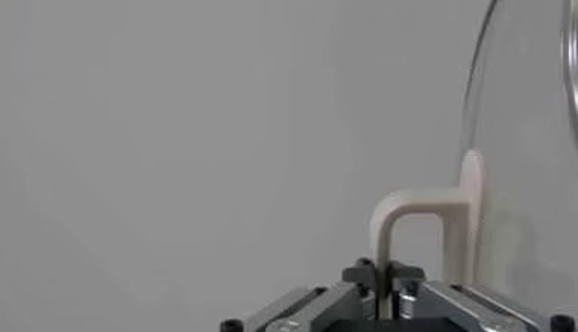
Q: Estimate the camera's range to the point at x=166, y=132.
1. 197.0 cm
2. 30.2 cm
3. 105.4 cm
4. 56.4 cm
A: 4. 56.4 cm
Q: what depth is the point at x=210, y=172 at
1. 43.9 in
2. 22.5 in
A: 2. 22.5 in
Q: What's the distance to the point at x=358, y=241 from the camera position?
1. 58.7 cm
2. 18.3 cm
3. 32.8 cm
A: 1. 58.7 cm
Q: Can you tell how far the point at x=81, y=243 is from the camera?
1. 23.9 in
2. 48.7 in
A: 1. 23.9 in
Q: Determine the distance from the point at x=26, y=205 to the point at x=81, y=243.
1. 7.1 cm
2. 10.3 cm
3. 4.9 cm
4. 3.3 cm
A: 1. 7.1 cm
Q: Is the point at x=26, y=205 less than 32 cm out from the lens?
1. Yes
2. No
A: 2. No
